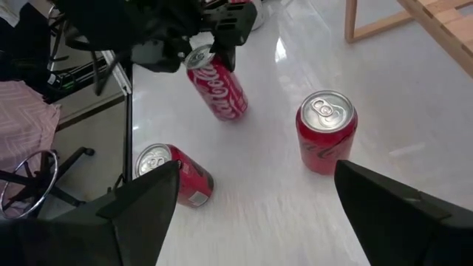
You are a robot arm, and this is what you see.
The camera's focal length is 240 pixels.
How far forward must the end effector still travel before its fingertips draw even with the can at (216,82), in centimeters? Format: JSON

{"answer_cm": 23.4}

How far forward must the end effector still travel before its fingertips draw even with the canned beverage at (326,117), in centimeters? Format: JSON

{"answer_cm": 14.5}

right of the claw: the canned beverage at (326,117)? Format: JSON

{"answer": true}

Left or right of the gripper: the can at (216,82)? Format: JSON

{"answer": "left"}

